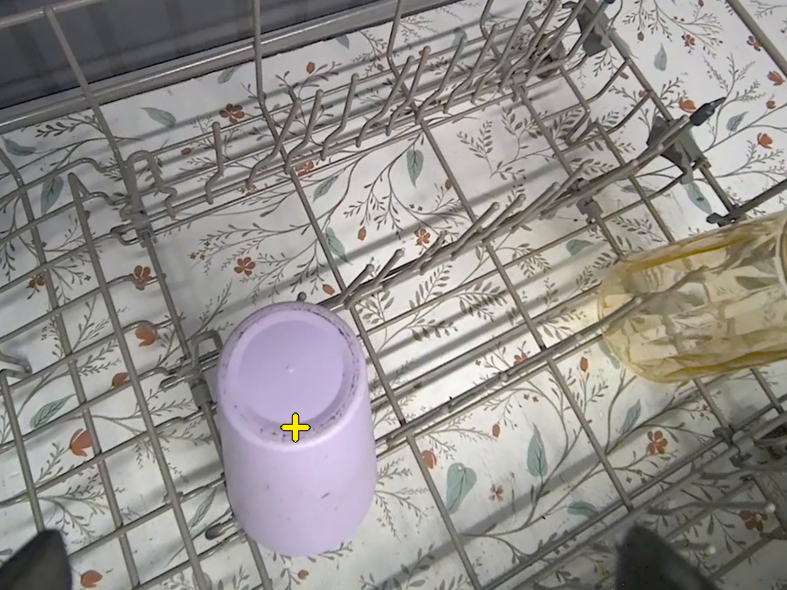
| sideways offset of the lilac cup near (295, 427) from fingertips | Left: 1.7 centimetres. |
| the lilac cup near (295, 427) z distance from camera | 20.5 centimetres. |
